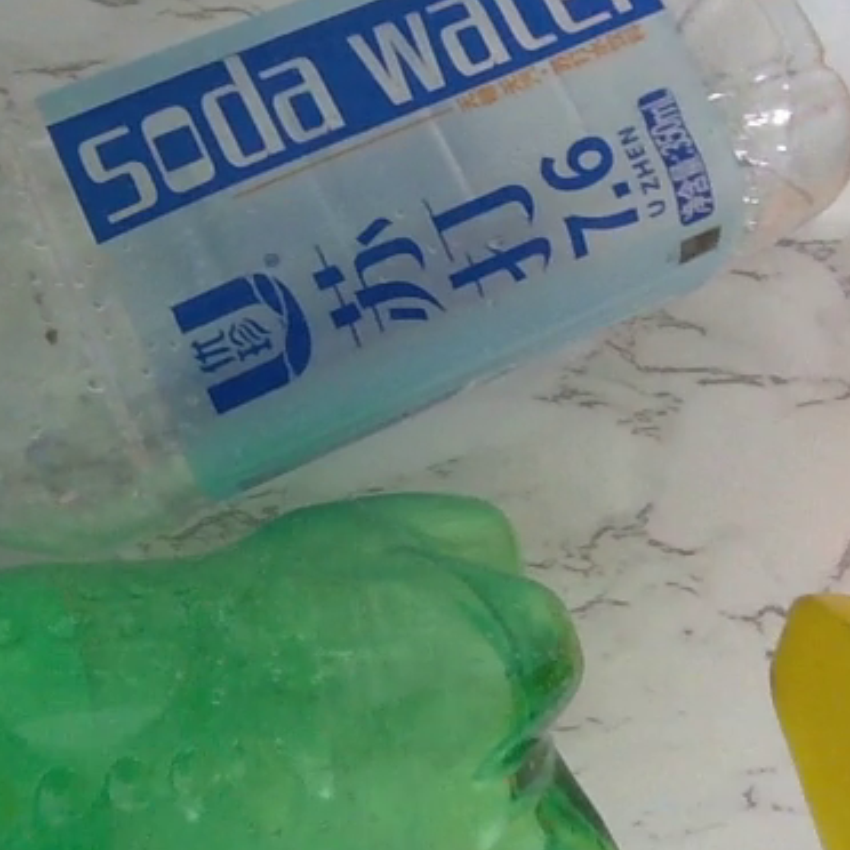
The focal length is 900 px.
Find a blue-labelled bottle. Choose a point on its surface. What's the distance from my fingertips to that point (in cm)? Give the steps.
Where the fingertips would meet: at (325, 638), depth ≈ 9.5 cm
Blue-labelled bottle: at (133, 293), depth ≈ 10.0 cm
Ahead = object depth - fingertip depth = 10.0 - 9.5 = 0.5 cm
Right of the fingertips ≈ -2.1 cm
Down from the fingertips ≈ -3.7 cm
Straight-line distance = √(ahead² + right² + down²) = √(0.5² + (-2.1)² + (-3.7)²) = 4.3 cm
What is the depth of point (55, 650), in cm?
9.6
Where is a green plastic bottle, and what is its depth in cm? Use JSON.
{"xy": [298, 718], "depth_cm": 9.0}
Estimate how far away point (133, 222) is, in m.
0.10
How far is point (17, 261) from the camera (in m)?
0.10
